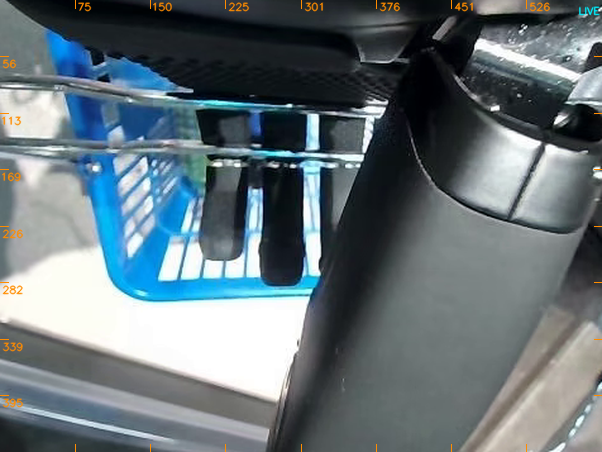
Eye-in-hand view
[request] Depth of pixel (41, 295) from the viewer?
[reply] 57.9 centimetres from the camera.
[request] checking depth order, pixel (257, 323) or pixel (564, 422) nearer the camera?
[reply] Closer: pixel (257, 323)
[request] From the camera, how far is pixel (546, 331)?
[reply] I'd say 79.8 centimetres.
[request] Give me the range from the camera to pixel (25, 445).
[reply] About 49.3 centimetres from the camera.
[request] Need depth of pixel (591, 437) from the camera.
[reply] That's 82.4 centimetres.
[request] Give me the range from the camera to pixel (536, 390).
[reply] Looks like 77.8 centimetres.
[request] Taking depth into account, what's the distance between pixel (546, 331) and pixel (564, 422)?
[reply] ~21.3 centimetres
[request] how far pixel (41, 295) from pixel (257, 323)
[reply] Around 30.8 centimetres.
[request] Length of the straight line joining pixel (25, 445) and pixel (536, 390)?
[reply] roughly 80.9 centimetres
